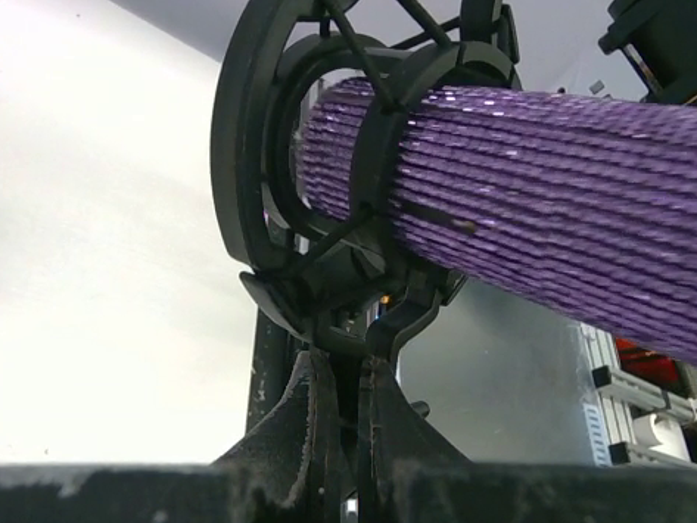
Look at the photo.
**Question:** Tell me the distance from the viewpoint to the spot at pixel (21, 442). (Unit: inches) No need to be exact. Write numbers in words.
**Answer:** fourteen inches

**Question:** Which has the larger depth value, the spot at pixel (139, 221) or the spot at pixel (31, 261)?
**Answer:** the spot at pixel (139, 221)

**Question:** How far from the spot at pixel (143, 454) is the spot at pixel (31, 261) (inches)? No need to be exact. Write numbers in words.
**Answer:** six inches

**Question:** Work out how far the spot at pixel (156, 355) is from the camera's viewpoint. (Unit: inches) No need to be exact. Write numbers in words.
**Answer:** eighteen inches

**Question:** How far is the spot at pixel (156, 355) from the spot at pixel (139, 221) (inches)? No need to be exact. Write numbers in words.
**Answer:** five inches

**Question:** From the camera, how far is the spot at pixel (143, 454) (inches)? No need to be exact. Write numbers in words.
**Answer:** sixteen inches

